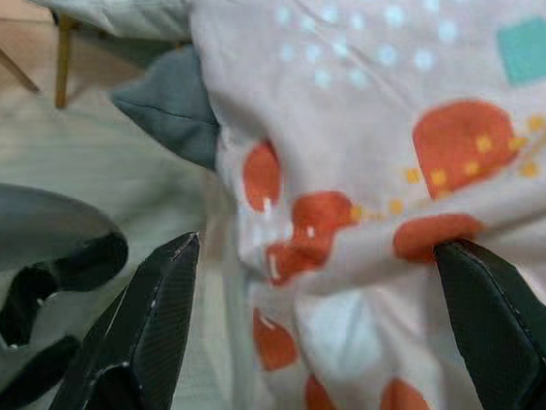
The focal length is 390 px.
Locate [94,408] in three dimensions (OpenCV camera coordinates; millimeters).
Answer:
(-29, 33, 65)

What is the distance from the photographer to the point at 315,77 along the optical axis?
0.474 ft

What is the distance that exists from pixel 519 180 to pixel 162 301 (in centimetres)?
9.2

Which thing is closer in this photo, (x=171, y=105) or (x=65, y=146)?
(x=171, y=105)

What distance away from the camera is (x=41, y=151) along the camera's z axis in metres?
0.875

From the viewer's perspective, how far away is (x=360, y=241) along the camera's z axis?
0.119 m

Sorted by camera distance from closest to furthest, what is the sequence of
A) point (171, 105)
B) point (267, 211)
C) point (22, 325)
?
point (267, 211)
point (171, 105)
point (22, 325)

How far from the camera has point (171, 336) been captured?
0.086m

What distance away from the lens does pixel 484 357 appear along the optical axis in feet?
0.272

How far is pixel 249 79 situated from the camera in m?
0.164

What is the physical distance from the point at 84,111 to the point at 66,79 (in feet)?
0.260

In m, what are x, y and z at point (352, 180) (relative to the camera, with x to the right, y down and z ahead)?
(0.027, -0.008, 0.131)

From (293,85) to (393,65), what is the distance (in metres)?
0.038

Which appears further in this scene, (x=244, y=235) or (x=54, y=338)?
(x=54, y=338)

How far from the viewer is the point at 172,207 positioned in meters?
0.856

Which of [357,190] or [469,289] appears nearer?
[469,289]

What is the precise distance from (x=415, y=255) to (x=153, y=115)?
19.9cm

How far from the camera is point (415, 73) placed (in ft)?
0.410

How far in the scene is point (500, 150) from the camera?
109 millimetres

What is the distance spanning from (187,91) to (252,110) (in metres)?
0.110

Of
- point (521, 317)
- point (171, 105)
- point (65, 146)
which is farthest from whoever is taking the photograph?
point (65, 146)

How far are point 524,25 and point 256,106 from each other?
9.3 cm

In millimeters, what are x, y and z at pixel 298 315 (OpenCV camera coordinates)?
(9, 38, 136)
